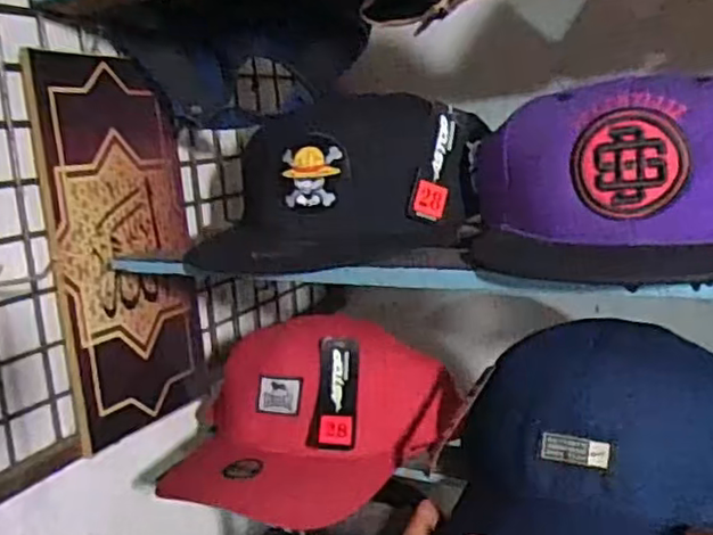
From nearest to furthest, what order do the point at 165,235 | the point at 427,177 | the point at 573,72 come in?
the point at 427,177
the point at 165,235
the point at 573,72

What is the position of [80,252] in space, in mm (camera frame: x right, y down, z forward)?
(-205, -11, 557)

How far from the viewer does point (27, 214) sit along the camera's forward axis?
535mm

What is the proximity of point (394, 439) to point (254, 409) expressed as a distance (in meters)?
0.107

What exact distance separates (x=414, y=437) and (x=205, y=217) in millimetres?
307

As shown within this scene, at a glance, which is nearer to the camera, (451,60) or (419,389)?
(419,389)

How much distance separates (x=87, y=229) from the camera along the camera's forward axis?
1.851 ft

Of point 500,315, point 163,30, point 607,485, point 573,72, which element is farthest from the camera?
point 500,315

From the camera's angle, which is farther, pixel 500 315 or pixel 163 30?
pixel 500 315

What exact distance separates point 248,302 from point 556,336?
0.405 m

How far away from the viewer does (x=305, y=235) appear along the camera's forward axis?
1.665 ft

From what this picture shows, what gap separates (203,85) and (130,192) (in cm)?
10.6

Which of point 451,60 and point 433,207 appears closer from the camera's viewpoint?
point 433,207

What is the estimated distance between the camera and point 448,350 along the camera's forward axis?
0.897 meters

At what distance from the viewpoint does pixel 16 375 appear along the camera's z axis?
0.528m

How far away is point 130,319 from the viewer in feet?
1.970

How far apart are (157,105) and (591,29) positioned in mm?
424

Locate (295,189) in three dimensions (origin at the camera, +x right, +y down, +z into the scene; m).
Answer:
(-0.043, -0.055, 0.532)

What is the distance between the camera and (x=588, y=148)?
421 mm

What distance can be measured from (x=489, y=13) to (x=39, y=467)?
0.606m

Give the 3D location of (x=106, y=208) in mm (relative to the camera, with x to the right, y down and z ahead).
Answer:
(-194, -46, 583)

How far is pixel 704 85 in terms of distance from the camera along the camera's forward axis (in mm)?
409

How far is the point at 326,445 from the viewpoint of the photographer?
1.710 ft
